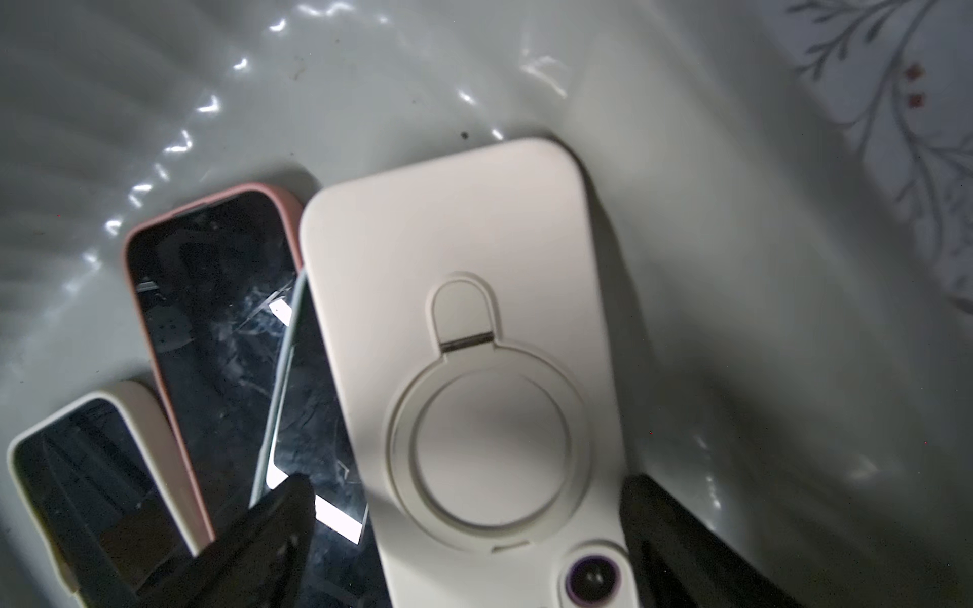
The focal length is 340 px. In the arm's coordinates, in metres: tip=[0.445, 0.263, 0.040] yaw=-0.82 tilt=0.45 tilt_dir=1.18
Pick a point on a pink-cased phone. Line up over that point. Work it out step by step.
Pink-cased phone: pixel (289, 207)
Spot straight below the gripper: (474, 492)
Offset right in the image ≈ -0.061 m
Offset up in the image ≈ 0.076 m
Image right, in the arm's axes = (cos(yaw), sin(yaw)) = (cos(-0.82), sin(-0.82)) = (0.682, -0.731)
Image up, in the arm's axes = (-sin(yaw), cos(yaw)) = (0.731, 0.682)
Move = offset right × image right + offset up × image up = -0.061 × (0.682, -0.731) + 0.076 × (0.731, 0.682) = (0.014, 0.096) m
Target = tip + move = (0.445, 0.263) + (0.014, 0.096) = (0.459, 0.359) m
Length of the move = √(0.014² + 0.096²) = 0.097 m
Lined up before moving (within 0.02 m)? 0.097 ≥ 0.02, so no
